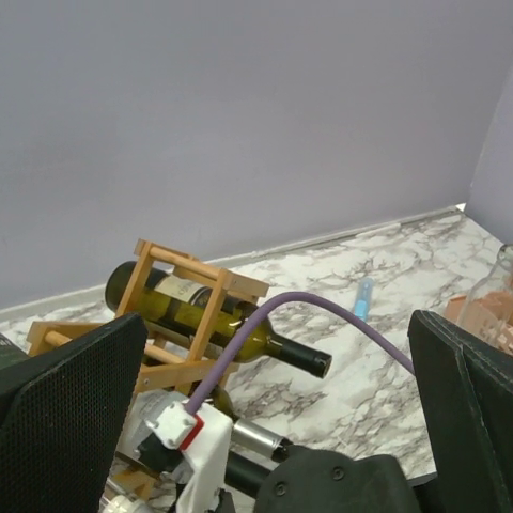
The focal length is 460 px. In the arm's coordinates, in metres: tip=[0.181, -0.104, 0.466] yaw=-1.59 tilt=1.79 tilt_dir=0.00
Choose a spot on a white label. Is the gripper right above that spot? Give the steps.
White label: pixel (176, 288)
Spot straight below the gripper: (266, 483)
Error right in the picture: about -0.120 m
Error up in the picture: about 0.323 m
Picture right, in the arm's axes = (cos(yaw), sin(yaw)) = (cos(-1.59), sin(-1.59)) = (-0.019, -1.000)
Picture up, in the arm's axes = (-sin(yaw), cos(yaw)) = (1.000, -0.019)
Move = error right * picture right + error up * picture up = -0.120 * (-0.019, -1.000) + 0.323 * (1.000, -0.019) = (0.325, 0.114) m
New position = tip + move = (0.181, -0.104) + (0.325, 0.114) = (0.506, 0.010) m
Length of the move = sqrt(0.325^2 + 0.114^2) = 0.344 m
Lined up (within 0.02 m)? 0.344 >= 0.02, so no
